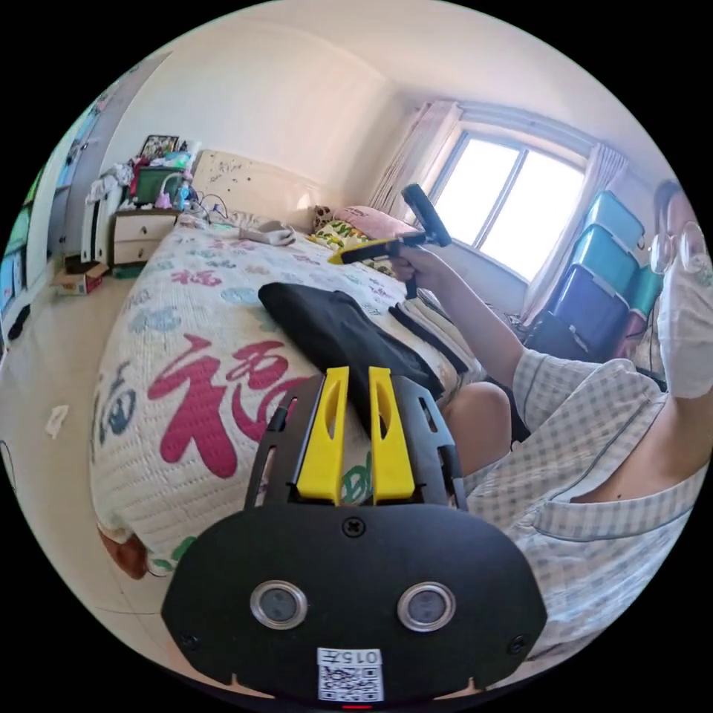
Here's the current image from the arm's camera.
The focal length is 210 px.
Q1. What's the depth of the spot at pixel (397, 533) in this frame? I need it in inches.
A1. It's about 1.7 inches away.

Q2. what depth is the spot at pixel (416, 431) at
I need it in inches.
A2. That's 3.2 inches.

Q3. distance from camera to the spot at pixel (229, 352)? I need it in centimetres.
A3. The depth is 21.4 centimetres.

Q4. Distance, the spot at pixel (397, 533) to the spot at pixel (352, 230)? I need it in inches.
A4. My estimate is 78.9 inches.

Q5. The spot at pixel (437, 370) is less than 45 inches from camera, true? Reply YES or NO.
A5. YES

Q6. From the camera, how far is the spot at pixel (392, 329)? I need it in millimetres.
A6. 551 millimetres, roughly.

